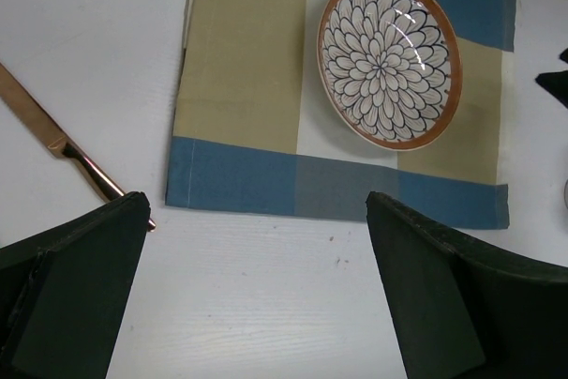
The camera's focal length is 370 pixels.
the placemat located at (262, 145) camera distance = 38.0 cm
Euclidean distance to the patterned plate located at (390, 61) from fingertips = 35.8 cm
the knife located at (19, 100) depth along approach from the jaw tips = 14.8 cm
the knife horizontal side vs hand = left
